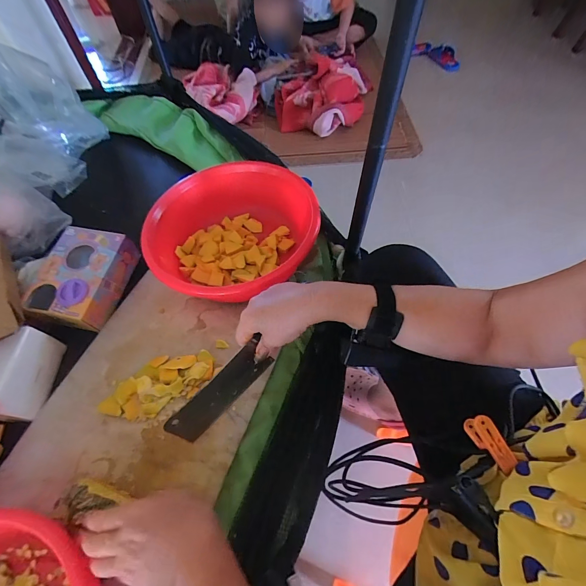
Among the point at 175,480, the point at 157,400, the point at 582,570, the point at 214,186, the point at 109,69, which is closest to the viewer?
the point at 582,570

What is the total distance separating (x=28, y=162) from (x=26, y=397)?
504 millimetres

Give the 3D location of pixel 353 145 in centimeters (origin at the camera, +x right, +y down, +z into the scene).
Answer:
(24.7, -60.1, 128.1)

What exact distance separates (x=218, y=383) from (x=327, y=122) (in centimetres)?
116.2

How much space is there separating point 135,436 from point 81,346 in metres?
0.239

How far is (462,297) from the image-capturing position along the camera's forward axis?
1.169 feet

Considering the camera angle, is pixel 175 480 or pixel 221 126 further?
pixel 221 126

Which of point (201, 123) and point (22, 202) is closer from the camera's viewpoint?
point (22, 202)

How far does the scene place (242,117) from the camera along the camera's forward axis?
4.358ft

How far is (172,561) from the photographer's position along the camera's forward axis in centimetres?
28.6

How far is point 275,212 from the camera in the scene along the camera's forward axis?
26.00 inches

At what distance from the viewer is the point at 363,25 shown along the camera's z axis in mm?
1575

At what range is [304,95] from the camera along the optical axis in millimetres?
1277

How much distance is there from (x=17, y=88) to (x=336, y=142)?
0.995 metres

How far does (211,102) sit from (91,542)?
55.69 inches

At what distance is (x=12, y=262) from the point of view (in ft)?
2.001

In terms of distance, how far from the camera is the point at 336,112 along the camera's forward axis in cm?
122.6

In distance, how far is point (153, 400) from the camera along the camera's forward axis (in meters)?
0.477

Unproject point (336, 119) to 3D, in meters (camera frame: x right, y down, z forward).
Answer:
(0.174, -0.690, 1.251)

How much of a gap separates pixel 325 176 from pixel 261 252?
2.820 feet

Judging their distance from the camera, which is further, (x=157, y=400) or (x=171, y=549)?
(x=157, y=400)

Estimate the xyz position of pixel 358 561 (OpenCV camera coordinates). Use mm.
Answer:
(135, 551, 646)

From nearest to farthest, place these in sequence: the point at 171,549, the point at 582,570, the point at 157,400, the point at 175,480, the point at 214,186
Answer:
the point at 582,570, the point at 171,549, the point at 175,480, the point at 157,400, the point at 214,186
